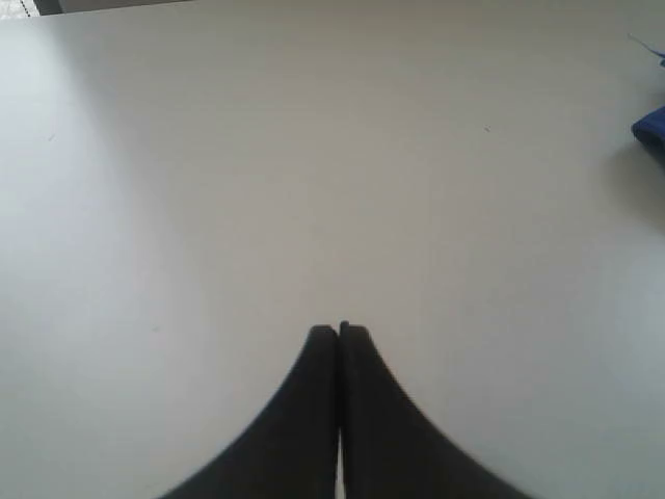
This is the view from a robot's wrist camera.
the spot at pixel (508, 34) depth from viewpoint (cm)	54
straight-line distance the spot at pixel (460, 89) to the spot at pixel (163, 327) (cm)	32
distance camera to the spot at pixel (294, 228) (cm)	33
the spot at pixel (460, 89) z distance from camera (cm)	45
